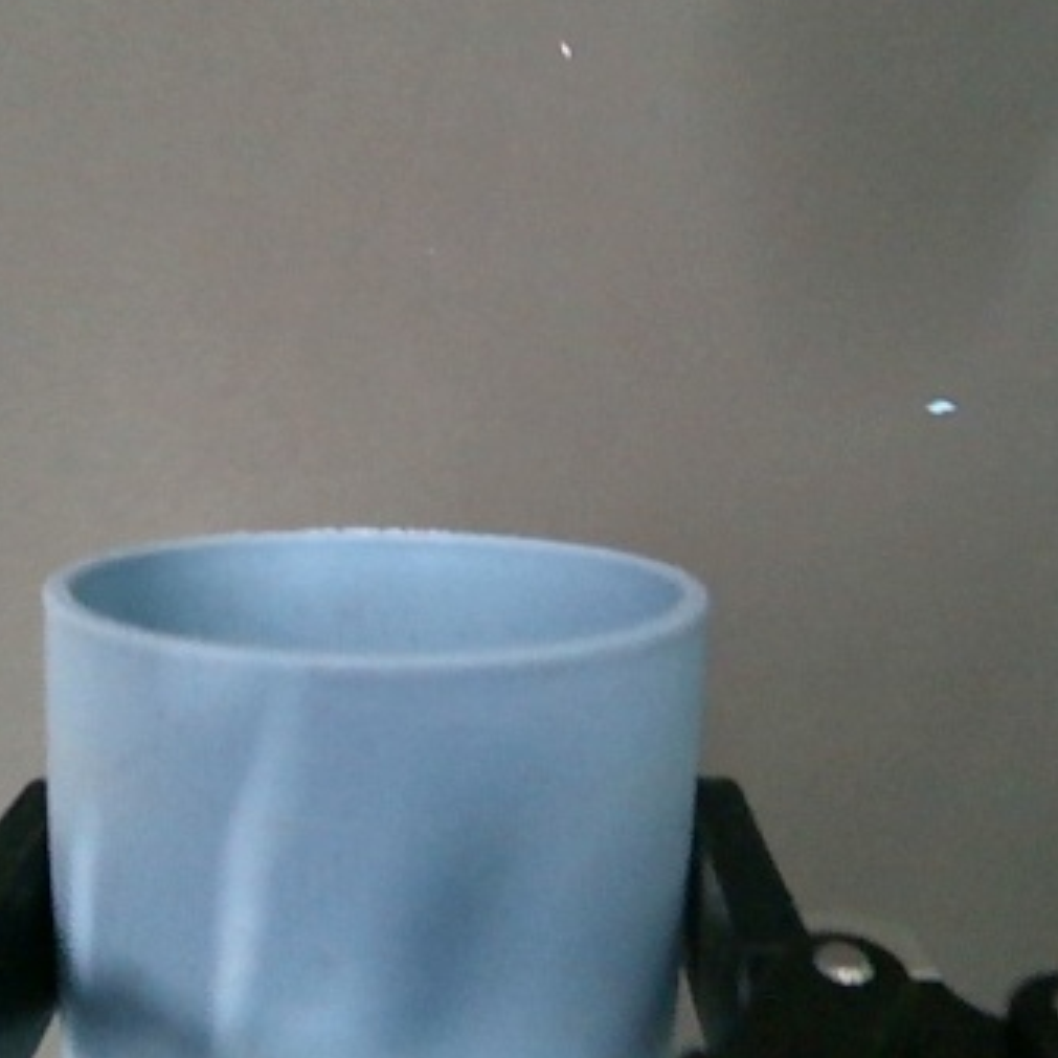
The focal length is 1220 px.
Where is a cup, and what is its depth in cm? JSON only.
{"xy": [372, 777], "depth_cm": 13.3}
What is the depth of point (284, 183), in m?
0.382
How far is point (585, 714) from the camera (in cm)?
13.2
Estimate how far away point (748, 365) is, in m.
0.382
